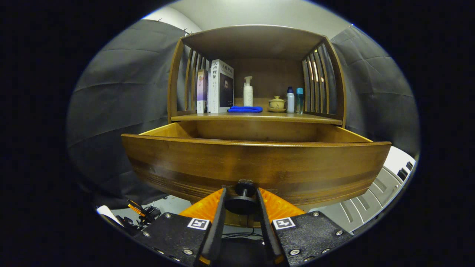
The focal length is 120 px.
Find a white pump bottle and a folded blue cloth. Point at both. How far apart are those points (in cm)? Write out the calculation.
White pump bottle: at (248, 92), depth: about 52.3 cm
Folded blue cloth: at (245, 109), depth: about 50.2 cm
Offset in the image plane: about 10.4 cm
Depth offset = 52.3 - 50.2 = 2.1 cm
Total distance = sqrt(offset in the image plane^2 + depth offset^2) = sqrt(10.4^2 + 2.1^2) = 10.6 cm
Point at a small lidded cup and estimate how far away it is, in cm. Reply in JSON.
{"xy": [277, 103], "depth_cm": 49.5}
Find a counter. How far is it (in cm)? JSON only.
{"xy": [315, 118], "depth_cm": 30.1}
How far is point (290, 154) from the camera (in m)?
0.130
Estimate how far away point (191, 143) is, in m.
0.143
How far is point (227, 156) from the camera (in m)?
0.141
